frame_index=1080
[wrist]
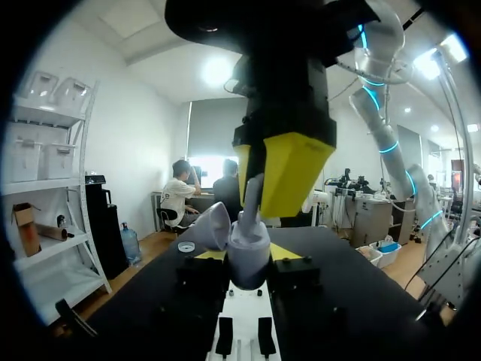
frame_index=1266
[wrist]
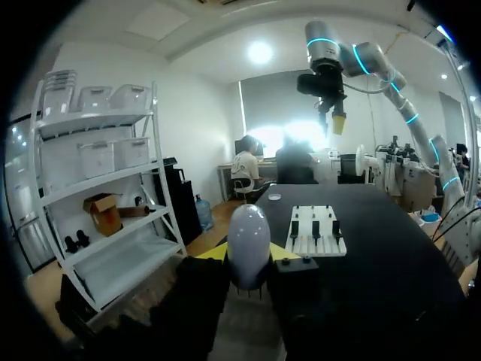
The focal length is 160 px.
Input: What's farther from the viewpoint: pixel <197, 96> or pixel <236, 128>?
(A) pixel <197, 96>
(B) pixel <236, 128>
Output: B
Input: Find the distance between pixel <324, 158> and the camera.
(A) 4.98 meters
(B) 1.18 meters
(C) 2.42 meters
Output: C
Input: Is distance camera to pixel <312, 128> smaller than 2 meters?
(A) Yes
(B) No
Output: B
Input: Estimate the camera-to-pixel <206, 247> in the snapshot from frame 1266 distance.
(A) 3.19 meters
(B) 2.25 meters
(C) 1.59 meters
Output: C
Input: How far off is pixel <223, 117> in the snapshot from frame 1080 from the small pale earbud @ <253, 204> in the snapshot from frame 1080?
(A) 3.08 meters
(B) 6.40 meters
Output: A
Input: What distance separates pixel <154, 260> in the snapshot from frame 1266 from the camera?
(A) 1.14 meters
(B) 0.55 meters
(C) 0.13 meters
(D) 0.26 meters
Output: A
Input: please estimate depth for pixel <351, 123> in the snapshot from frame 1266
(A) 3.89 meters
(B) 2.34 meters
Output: B
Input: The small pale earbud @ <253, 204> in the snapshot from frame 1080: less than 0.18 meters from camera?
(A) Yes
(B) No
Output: A
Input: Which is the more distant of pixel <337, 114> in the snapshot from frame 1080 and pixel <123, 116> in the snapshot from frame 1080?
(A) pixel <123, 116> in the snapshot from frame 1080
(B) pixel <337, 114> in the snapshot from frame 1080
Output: B
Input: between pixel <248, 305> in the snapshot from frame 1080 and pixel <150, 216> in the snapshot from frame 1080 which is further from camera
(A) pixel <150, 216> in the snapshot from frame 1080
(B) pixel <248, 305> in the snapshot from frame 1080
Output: A
